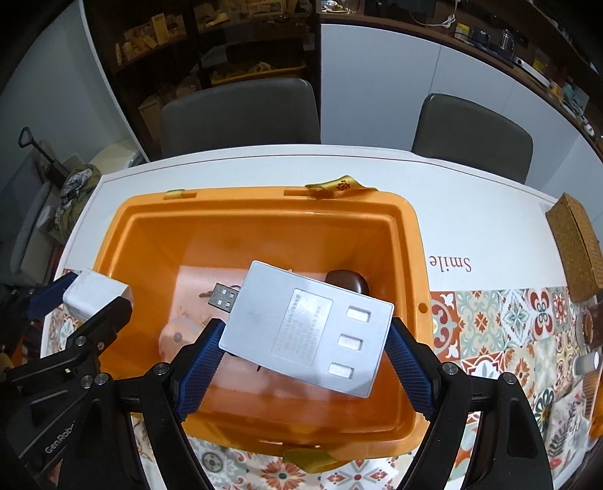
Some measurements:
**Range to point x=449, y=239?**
about 32.9 cm

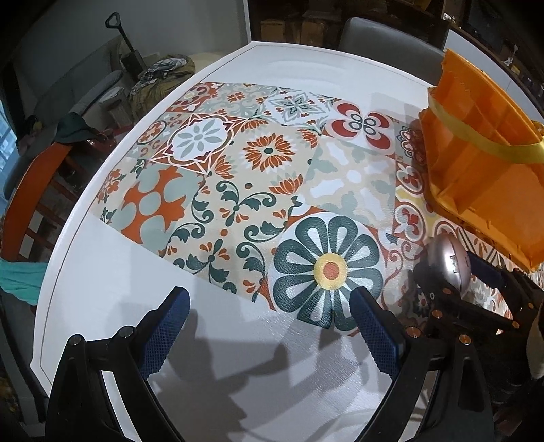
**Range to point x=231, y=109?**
about 25.0 cm

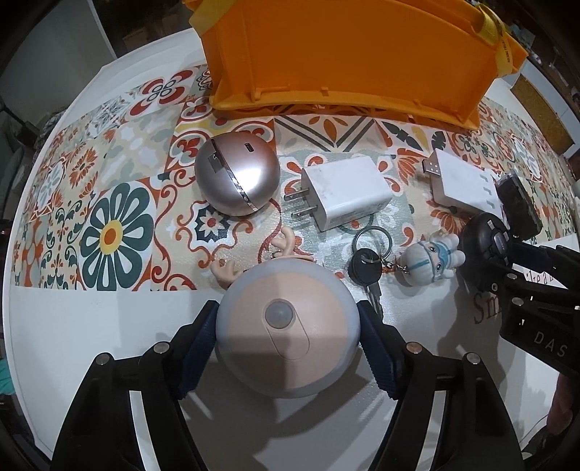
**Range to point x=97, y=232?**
about 14.0 cm

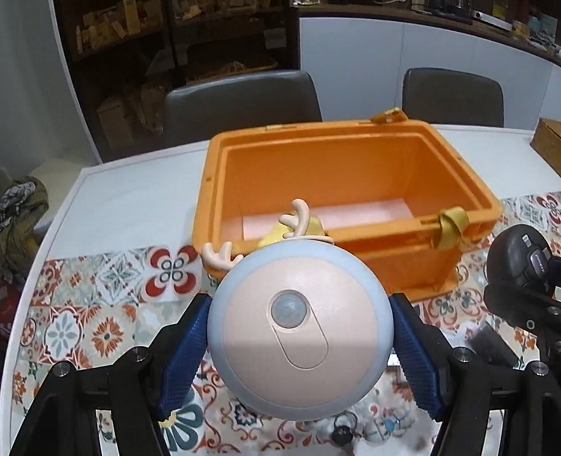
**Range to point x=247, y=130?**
about 34.7 cm

